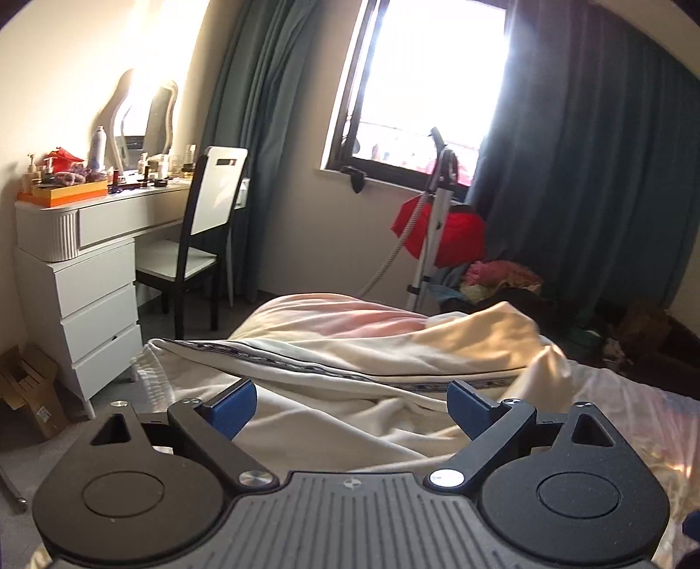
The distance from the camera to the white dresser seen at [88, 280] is 30.1 in.
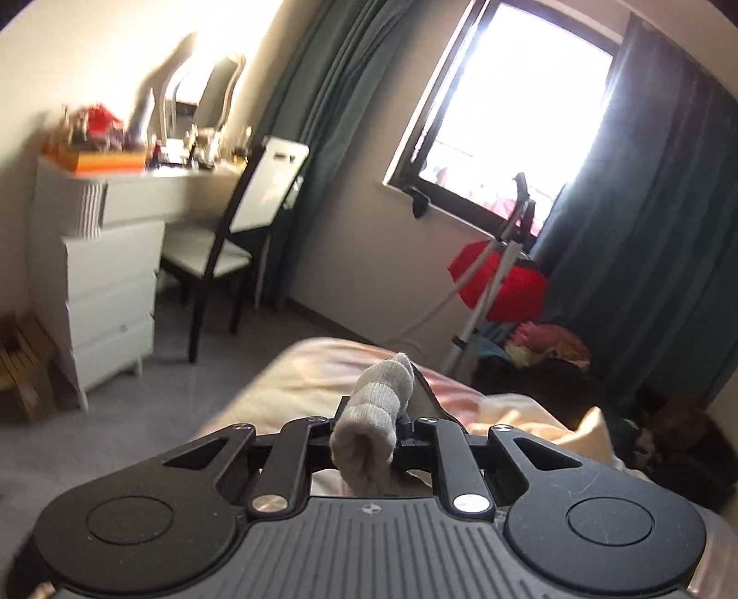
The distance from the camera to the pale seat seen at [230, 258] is 50.1 in.
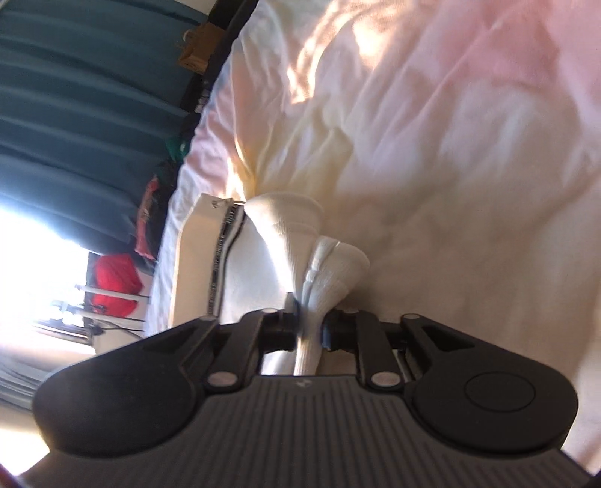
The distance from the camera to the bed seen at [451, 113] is 5.6 in.
